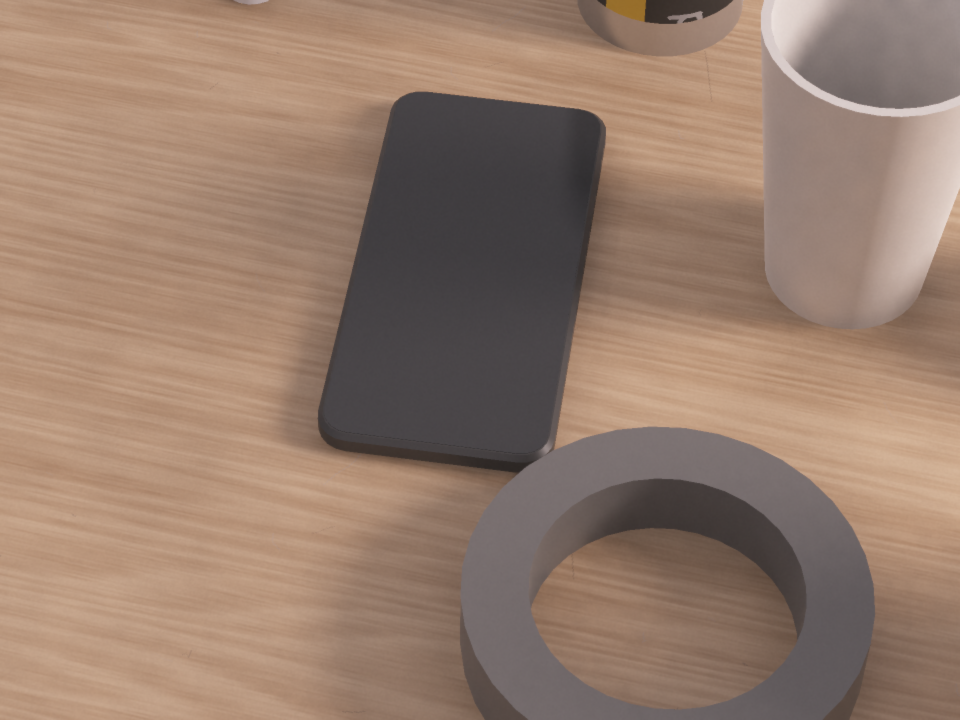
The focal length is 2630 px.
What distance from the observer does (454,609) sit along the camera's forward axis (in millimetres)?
743

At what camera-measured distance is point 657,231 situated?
2.739 feet

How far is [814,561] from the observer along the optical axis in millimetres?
726

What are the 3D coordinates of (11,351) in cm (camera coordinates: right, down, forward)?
(-14.3, -0.3, 80.2)

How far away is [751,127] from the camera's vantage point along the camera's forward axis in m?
0.864

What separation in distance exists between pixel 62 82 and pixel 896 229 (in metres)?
0.286

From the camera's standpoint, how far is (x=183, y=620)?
2.429 feet

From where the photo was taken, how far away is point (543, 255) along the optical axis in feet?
2.681

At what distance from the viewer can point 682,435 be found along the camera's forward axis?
75.3 cm

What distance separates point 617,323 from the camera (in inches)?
31.92

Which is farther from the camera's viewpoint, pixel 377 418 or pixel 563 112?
pixel 563 112

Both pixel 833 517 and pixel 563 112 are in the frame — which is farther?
pixel 563 112

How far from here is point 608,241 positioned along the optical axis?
832mm

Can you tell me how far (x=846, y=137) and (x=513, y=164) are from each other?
0.141m

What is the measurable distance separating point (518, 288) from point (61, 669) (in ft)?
0.606

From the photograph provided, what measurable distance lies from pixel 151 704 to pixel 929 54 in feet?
0.975

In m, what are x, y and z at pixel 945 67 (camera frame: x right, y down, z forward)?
(0.138, -0.087, 0.781)

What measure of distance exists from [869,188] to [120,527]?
23.6 centimetres

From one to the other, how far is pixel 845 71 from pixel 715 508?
0.476 feet

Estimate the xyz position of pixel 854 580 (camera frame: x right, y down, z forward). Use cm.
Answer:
(10.3, 6.0, 72.2)
